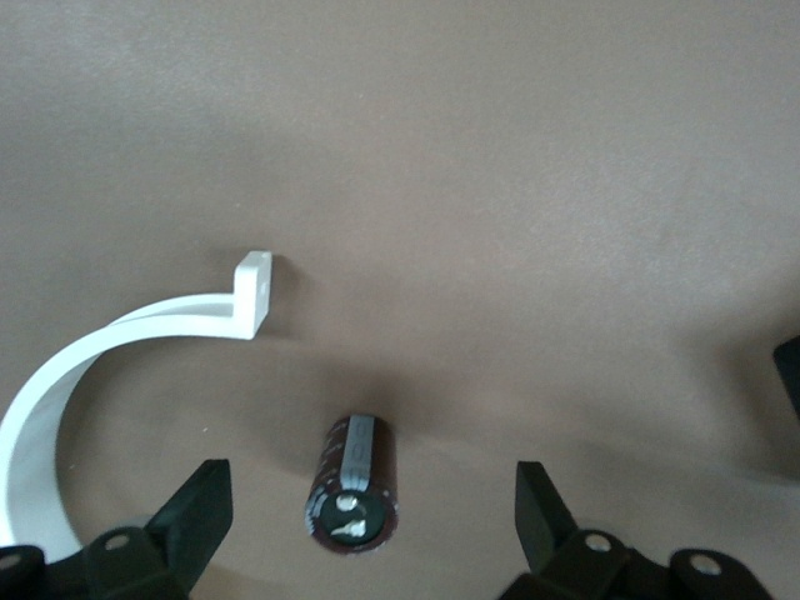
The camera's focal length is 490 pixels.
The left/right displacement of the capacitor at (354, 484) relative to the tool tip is 0.005 meters to the left.
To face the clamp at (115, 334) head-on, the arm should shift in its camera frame up.
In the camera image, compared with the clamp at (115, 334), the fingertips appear lower.
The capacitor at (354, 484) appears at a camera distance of 0.149 meters.
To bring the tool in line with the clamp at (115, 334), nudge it left.
